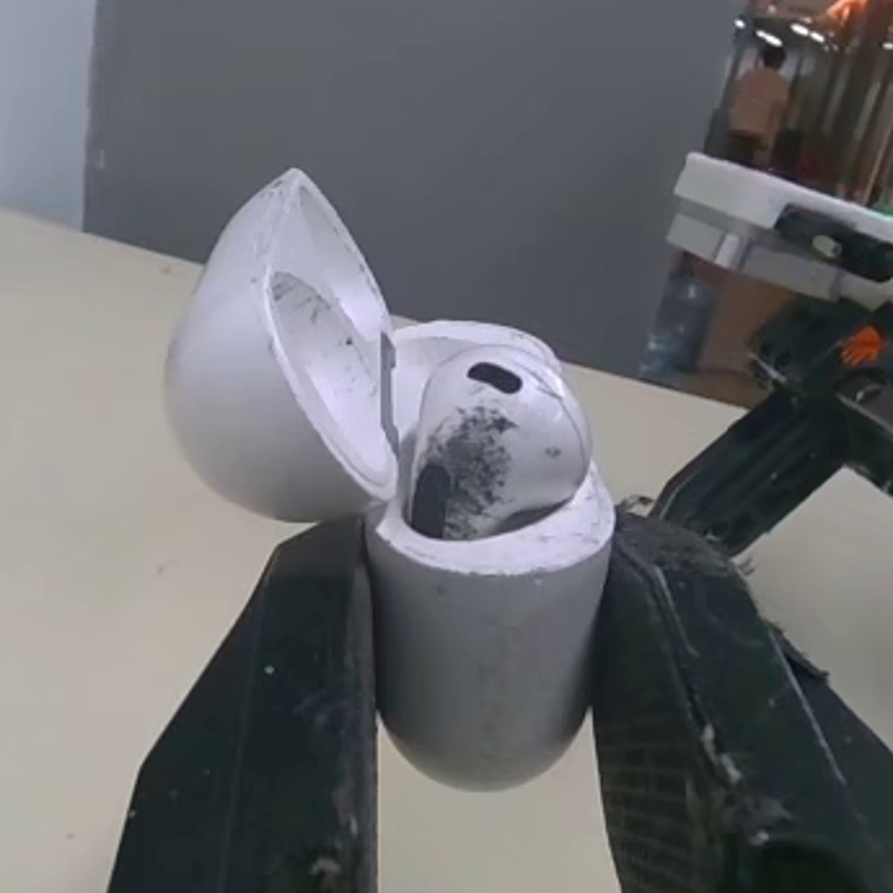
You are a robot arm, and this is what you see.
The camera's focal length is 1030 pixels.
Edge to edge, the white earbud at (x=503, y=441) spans 1.4 cm.
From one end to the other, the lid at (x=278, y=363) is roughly 3.0 cm.
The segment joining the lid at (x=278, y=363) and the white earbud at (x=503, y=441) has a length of 1.9 cm.
